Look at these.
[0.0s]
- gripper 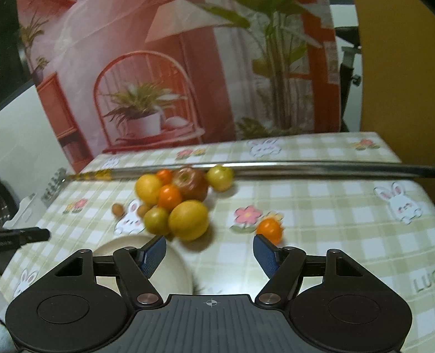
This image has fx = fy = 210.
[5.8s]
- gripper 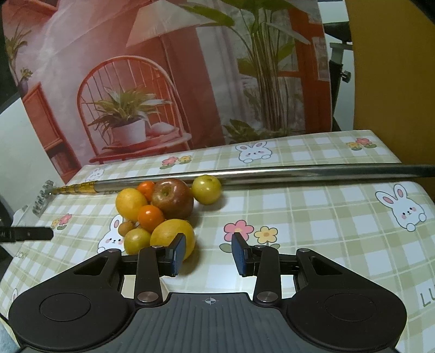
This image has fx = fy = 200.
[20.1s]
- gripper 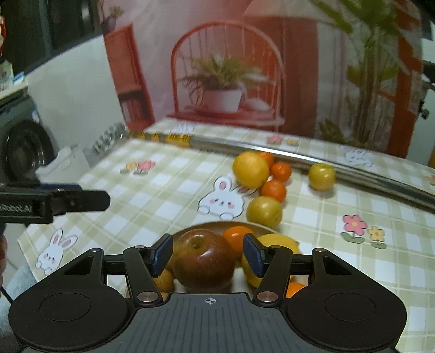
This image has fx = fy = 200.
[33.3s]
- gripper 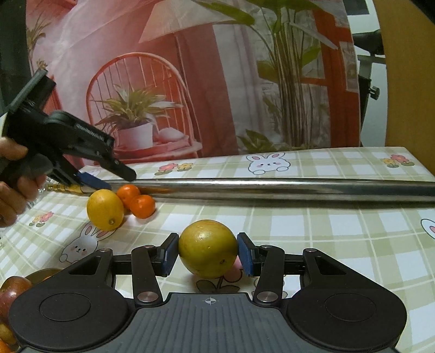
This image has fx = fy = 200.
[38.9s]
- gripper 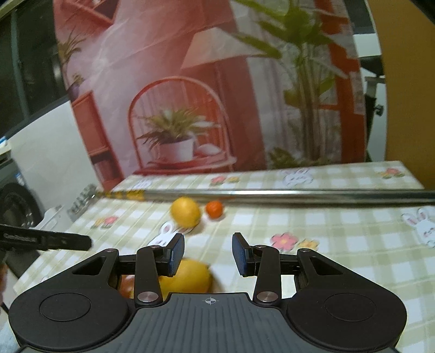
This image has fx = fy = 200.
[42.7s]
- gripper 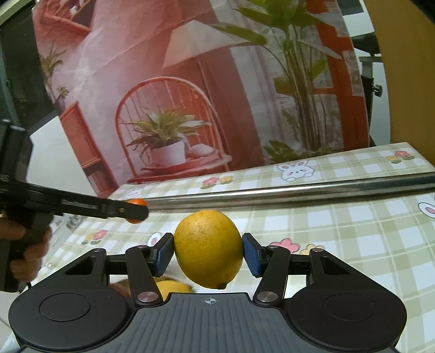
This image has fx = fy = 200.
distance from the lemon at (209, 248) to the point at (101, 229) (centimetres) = 44.5
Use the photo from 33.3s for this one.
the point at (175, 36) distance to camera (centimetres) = 44.6
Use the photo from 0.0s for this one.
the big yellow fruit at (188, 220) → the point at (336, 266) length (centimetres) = 21.5
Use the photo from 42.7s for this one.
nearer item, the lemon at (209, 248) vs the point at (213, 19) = lemon at (209, 248)
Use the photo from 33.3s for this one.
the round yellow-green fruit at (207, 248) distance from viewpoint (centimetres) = 12.4
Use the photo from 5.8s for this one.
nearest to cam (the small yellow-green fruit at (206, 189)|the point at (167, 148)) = small yellow-green fruit at (206, 189)
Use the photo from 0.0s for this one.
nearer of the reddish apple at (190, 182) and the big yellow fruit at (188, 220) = big yellow fruit
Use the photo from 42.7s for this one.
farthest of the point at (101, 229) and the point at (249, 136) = point at (249, 136)
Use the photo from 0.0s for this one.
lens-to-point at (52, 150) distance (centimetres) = 109.3
